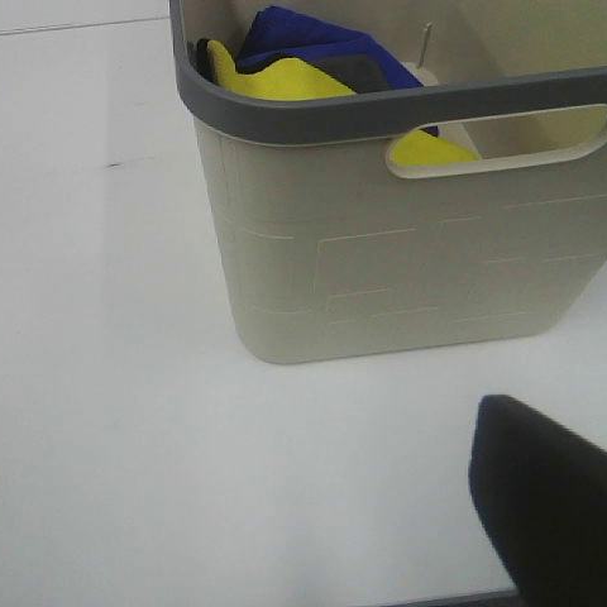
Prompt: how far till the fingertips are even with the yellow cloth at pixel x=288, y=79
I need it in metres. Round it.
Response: 0.42 metres

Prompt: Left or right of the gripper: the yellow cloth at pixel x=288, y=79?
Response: right

